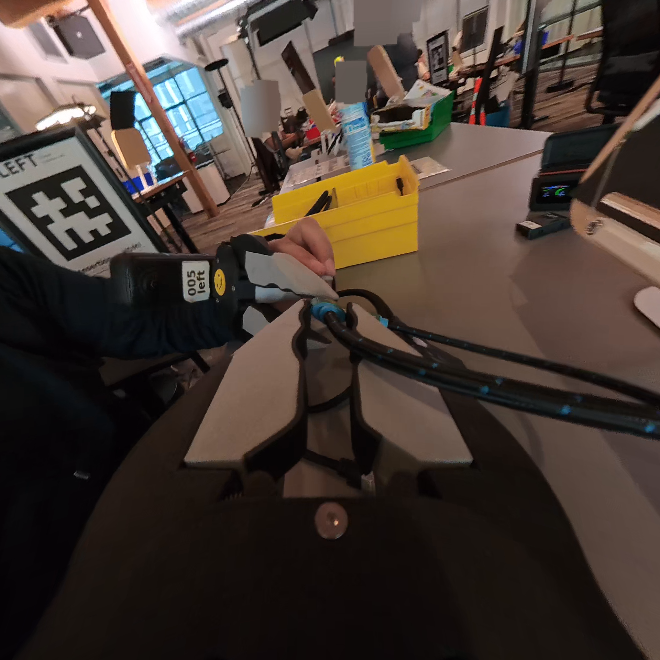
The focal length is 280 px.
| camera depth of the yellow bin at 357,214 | 40.5 cm |
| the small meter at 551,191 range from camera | 40.1 cm |
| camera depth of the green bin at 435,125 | 98.6 cm |
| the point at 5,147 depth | 52.7 cm |
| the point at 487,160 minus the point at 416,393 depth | 59.0 cm |
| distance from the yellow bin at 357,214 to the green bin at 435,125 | 87.2 cm |
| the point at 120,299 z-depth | 21.6 cm |
